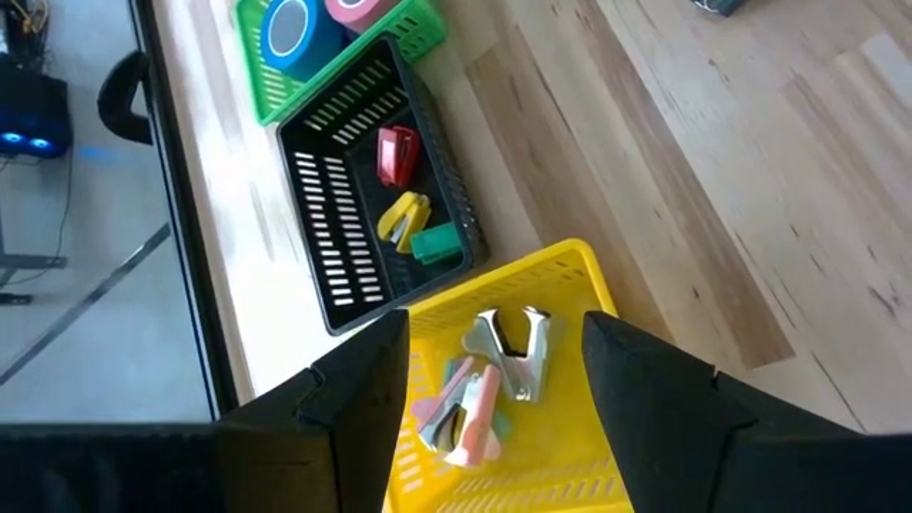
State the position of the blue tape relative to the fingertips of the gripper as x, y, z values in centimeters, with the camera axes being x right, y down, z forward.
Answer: [-11.7, -17.3, 20.4]
